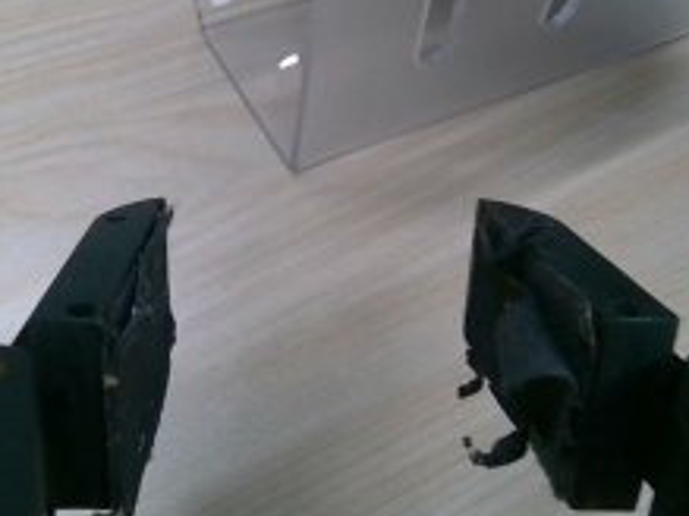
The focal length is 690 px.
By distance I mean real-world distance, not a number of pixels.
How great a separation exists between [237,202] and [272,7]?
7.7 centimetres

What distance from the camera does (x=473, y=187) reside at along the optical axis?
188 millimetres

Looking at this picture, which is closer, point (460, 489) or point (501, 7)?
point (460, 489)

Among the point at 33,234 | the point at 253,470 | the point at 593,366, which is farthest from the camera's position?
the point at 33,234

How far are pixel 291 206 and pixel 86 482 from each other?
10.8 cm

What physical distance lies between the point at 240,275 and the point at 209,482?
1.90 inches

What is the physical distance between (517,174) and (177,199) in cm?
9.2

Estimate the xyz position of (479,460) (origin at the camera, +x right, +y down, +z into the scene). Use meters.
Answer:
(0.027, 0.041, 0.144)

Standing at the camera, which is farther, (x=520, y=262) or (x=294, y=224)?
(x=294, y=224)

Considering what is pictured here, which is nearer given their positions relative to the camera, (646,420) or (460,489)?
(646,420)

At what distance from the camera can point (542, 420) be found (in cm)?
8.7

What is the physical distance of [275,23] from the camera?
210mm

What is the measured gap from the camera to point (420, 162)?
0.189m

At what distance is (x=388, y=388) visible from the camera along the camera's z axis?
0.501 feet

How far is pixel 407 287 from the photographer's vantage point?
16.8 centimetres

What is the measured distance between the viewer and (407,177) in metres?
0.186

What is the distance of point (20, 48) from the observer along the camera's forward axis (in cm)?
19.1

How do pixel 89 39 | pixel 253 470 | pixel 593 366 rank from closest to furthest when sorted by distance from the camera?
pixel 593 366
pixel 253 470
pixel 89 39

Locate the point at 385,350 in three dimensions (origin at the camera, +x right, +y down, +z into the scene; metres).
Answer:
(0.009, 0.021, 0.158)

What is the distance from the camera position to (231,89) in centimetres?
19.4

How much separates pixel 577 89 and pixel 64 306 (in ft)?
0.601

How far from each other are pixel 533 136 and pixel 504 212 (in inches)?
4.15

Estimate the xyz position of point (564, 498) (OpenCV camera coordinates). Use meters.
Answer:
(0.025, 0.028, 0.085)
